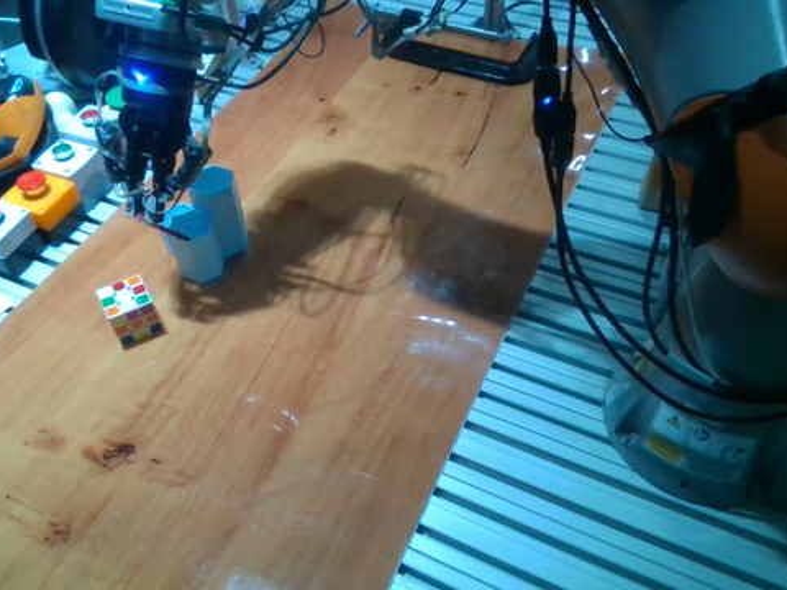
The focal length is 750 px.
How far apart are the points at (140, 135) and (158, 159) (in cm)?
3.4
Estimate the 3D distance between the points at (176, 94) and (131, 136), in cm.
7.3
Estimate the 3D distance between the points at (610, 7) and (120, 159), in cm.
57.1
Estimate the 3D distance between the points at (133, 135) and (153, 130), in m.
0.026
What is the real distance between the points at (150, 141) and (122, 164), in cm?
6.8
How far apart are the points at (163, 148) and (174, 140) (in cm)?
1.7
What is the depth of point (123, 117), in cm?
83.7
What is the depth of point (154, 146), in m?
0.827
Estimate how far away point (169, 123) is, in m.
0.823
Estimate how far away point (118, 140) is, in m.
0.856
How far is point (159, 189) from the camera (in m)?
0.842
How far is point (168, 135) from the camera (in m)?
0.826
